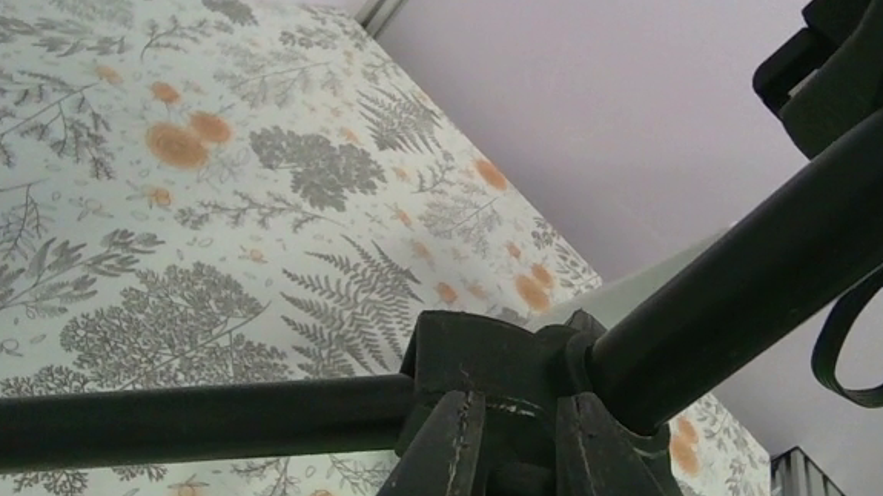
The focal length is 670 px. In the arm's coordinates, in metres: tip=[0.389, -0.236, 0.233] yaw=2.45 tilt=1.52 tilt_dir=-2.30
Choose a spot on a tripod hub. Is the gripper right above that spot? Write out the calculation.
Tripod hub: at (493, 352)
Where the gripper would land: (497, 449)
Gap right in the picture ≈ -0.001 m
Gap up in the picture ≈ 0.020 m
Picture right, in the arm's axes = (cos(yaw), sin(yaw)) = (cos(2.45), sin(2.45)) = (-0.770, 0.638)
Picture up, in the arm's axes = (-sin(yaw), cos(yaw)) = (-0.638, -0.770)
Move = gap right × picture right + gap up × picture up = -0.001 × (-0.770, 0.638) + 0.020 × (-0.638, -0.770) = (-0.012, -0.016) m
Goal = tip + move = (0.389, -0.236) + (-0.012, -0.016) = (0.377, -0.252) m
Distance to move = √((-0.012)² + (-0.016)²) = 0.02000 m
Lined up (within 0.02 m)? 0.02000 ≥ 0.02, so no
